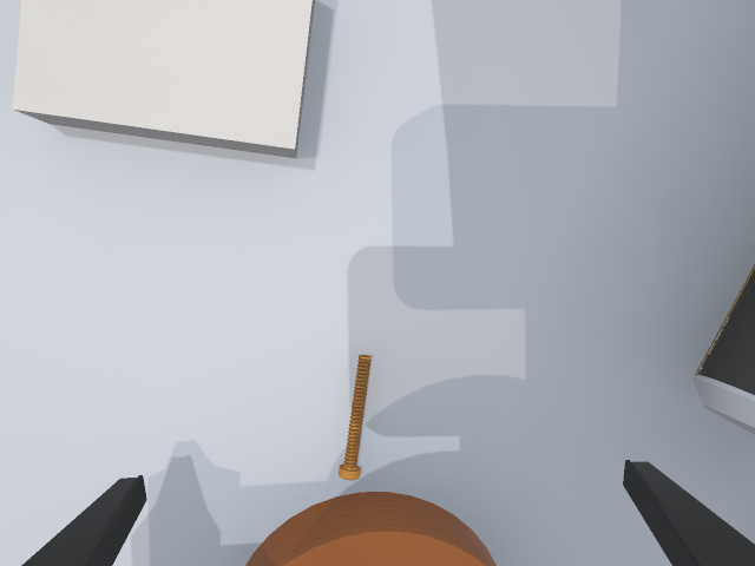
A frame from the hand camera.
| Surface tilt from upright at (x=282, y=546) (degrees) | 0° |
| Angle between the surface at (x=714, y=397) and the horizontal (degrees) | 84° |
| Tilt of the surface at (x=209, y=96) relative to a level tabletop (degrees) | 0° |
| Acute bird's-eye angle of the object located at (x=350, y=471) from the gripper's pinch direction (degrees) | 80° |
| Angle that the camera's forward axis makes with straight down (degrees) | 8° |
